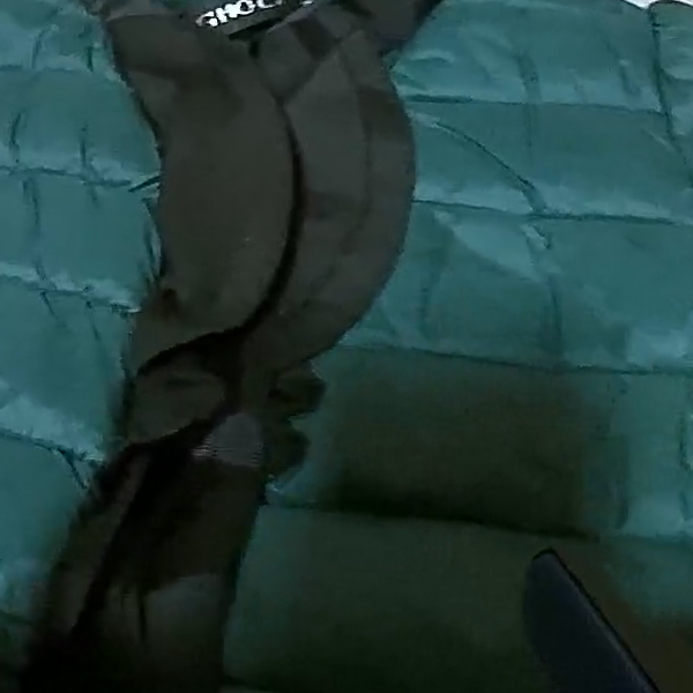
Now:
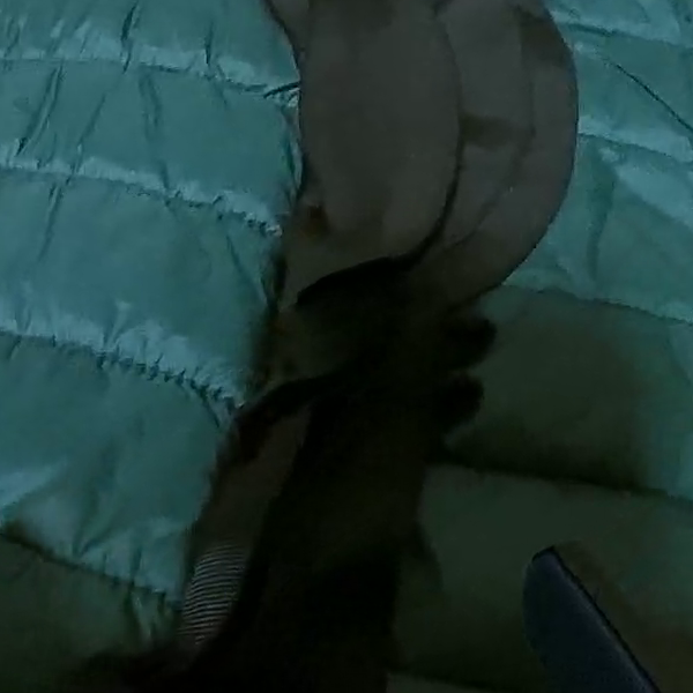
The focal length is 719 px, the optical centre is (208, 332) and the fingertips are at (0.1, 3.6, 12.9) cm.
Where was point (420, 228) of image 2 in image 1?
[251, 302]
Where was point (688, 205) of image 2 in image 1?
[523, 254]
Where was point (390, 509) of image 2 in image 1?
[223, 548]
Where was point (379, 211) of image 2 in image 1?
[218, 289]
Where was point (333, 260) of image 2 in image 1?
[173, 335]
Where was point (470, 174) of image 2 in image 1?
[307, 248]
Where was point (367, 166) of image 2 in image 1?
[210, 249]
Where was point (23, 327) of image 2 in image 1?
out of view
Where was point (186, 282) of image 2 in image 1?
[54, 361]
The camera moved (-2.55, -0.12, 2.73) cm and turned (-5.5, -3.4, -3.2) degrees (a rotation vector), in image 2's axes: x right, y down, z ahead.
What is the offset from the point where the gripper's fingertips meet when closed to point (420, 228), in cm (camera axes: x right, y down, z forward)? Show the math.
Match in image 1: (251, 302)
Lens distortion: small
With the camera's turn undone = (251, 302) rotated by (5.5, 3.4, 3.2) degrees = (298, 236)
Disparity in x = 298 - 420 = -122 px
Pixels from centre = 298 - 208 = 90 px
Depth = (focal length * move right - pixels from centre * move ahead) / disparity = (719 * (-2.55) - 90 * 2.73) / (-122) = (-1833.45 - 245.7) / (-122) = -2079.15 / (-122) = 17.0 cm
Right of the camera: about 5.2 cm
Down from the camera: about -2.6 cm
From the fingertips = (right, down, depth) - fingertips = (5.2, -2.6, 17.0) - (0.1, 3.6, 12.9) = (5.1, -6.2, 4.1) cm
Is that point where the fingertips would close? no
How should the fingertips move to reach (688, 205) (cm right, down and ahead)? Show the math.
Match in image 1: (523, 254)
Lens distortion: too large to triangulate
Depth by eye: about 16.7 cm
Right of the camera: about 13.6 cm
Down from the camera: about -3.6 cm
From the fingertips = (right, down, depth) - fingertips = (13.6, -3.6, 16.7) - (0.1, 3.6, 12.9) = (13.5, -7.2, 3.8) cm
Is that point where the fingertips would close? no
